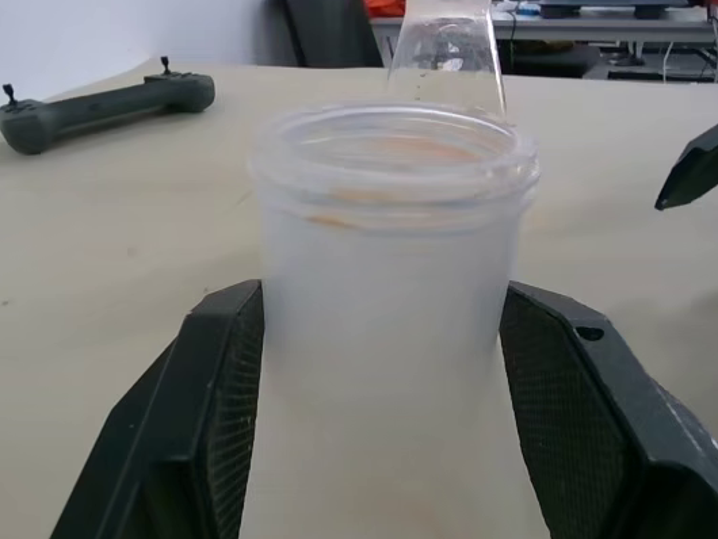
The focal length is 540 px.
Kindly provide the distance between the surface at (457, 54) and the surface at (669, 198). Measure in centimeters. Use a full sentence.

The straight-line distance between the surface at (457, 54) and the surface at (669, 198) is 13.7 centimeters.

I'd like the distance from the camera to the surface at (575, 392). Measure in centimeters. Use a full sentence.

The z-distance from the camera to the surface at (575, 392) is 7.0 centimeters.

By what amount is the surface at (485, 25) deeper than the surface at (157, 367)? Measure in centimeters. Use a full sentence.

Subtracting the depth of the surface at (157, 367) from that of the surface at (485, 25) gives 23.5 centimeters.

